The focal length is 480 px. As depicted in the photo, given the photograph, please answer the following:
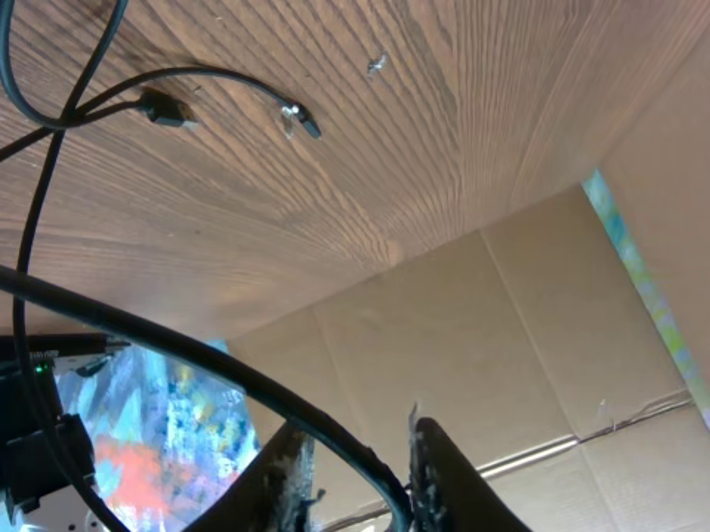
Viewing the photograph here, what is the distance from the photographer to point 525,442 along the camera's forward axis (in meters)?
0.899

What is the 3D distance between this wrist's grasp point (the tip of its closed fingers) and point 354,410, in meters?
0.930

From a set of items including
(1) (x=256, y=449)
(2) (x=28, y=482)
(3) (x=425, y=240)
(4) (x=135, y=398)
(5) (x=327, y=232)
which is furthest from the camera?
(4) (x=135, y=398)

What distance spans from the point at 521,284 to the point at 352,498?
547 mm

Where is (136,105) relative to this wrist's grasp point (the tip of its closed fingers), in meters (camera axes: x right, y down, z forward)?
(-0.110, -0.114, 0.146)

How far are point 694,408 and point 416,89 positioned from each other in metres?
0.853

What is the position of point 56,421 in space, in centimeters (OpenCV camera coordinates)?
(-29.7, 15.5, 48.3)

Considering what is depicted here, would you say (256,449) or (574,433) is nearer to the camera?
(574,433)

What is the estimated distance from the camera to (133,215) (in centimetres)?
35.3

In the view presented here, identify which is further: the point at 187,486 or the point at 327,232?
the point at 187,486

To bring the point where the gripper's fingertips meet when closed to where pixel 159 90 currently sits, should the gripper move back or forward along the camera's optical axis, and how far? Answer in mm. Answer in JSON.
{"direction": "forward", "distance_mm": 147}

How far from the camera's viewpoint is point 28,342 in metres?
0.508

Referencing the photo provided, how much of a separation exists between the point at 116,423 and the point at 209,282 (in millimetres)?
748

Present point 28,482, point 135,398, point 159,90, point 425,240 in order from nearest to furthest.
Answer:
1. point 159,90
2. point 28,482
3. point 425,240
4. point 135,398

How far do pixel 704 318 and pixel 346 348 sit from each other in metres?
0.631

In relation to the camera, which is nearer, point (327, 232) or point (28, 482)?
point (28, 482)

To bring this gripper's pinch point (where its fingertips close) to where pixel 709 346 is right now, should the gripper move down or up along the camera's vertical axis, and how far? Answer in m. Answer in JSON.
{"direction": "down", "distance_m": 0.092}

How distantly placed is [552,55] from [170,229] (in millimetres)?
334

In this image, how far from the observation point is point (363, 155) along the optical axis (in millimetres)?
409

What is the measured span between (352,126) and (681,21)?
0.983 ft

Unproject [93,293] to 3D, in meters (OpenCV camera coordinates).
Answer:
(-0.254, 0.027, 0.473)

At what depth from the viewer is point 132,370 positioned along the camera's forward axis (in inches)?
44.92

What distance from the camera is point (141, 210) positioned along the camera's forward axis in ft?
1.159

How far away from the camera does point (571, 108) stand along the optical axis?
1.634 ft

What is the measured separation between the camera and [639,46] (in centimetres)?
41.3

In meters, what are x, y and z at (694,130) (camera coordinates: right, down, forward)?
(0.393, -0.157, 0.541)

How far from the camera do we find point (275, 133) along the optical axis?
0.323m
